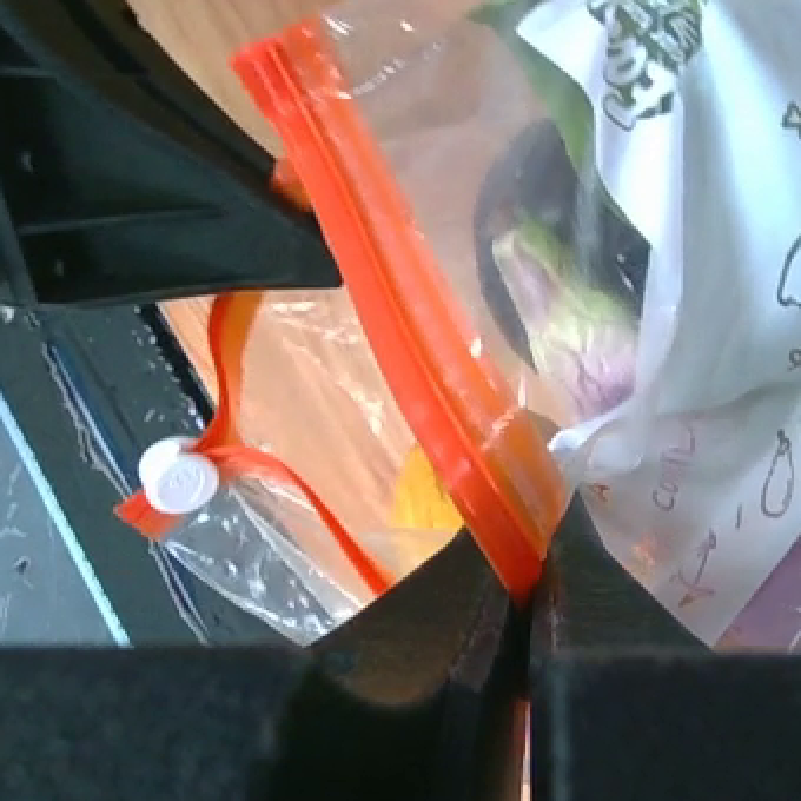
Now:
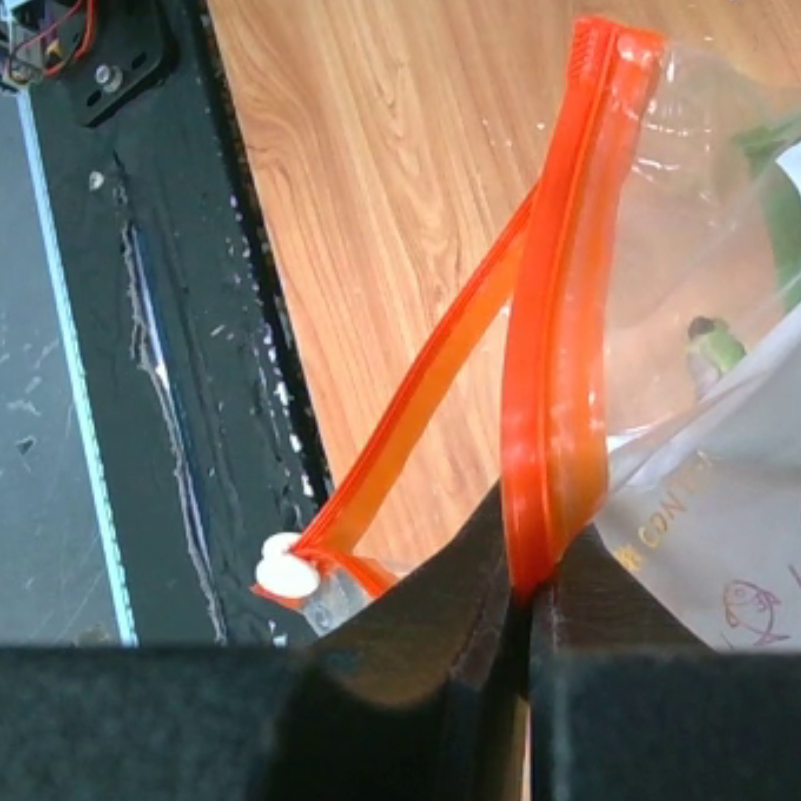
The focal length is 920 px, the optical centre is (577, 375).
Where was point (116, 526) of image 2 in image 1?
[118, 614]
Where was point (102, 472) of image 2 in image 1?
[91, 569]
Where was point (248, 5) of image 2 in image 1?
hidden
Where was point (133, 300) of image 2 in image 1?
[70, 410]
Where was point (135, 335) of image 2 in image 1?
[82, 441]
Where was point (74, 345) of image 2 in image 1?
[34, 465]
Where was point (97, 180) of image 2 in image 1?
[9, 312]
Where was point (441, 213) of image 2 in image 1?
hidden
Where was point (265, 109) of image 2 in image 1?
hidden
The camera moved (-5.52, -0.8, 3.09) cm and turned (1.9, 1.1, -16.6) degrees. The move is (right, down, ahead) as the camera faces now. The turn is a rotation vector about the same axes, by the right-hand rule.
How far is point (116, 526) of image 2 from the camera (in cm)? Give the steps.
Match in image 1: (118, 614)
Lens distortion: small
With the camera's turn undone = (118, 614) rotated by (-1.9, -1.1, 16.6) degrees = (38, 502)
Shift in x = 38 − 116 = -78 px
Pixels from centre = 38 − 577 = -539 px
Depth = (focal length × move right − pixels from centre × move ahead) ÷ shift = (920 × (-5.52) − (-539) × 3.09) ÷ (-78) = (-5078.4 − (-1665.51)) ÷ (-78) = -3412.89 ÷ (-78) = 43.8 cm
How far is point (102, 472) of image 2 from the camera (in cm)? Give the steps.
Match in image 1: (91, 569)
Lens distortion: small
With the camera's turn undone = (91, 569) rotated by (-1.9, -1.1, 16.6) degrees = (26, 451)
Shift in x = 26 − 102 = -76 px
Pixels from centre = 26 − 577 = -551 px
Depth = (focal length × move right − pixels from centre × move ahead) ÷ shift = (920 × (-5.52) − (-551) × 3.09) ÷ (-76) = (-5078.4 − (-1702.59)) ÷ (-76) = -3375.81 ÷ (-76) = 44.4 cm
